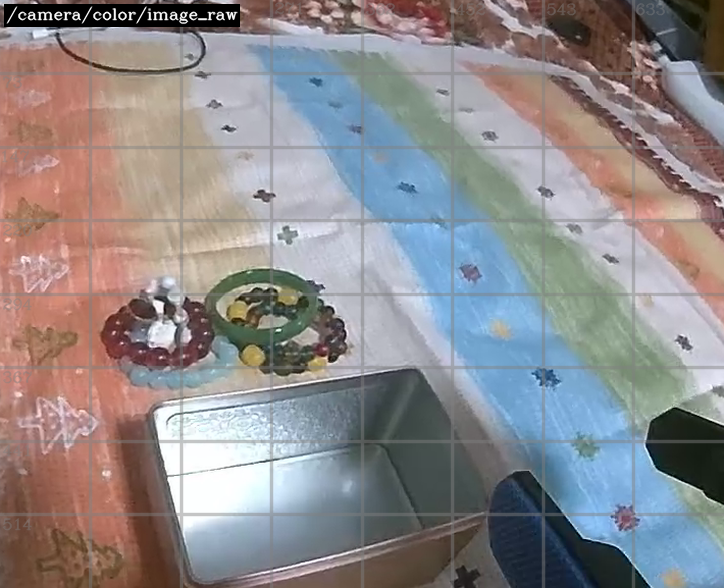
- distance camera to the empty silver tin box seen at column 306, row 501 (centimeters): 31
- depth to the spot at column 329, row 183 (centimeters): 55
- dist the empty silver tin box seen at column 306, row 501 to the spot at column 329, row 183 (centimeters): 31
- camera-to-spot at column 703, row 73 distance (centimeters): 107
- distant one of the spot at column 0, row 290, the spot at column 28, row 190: spot at column 28, row 190
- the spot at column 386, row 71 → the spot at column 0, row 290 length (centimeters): 60
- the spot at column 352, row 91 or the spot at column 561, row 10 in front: spot at column 352, row 91
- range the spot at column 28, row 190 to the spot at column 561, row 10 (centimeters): 110
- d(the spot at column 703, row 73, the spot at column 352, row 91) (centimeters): 81
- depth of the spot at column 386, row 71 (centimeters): 80
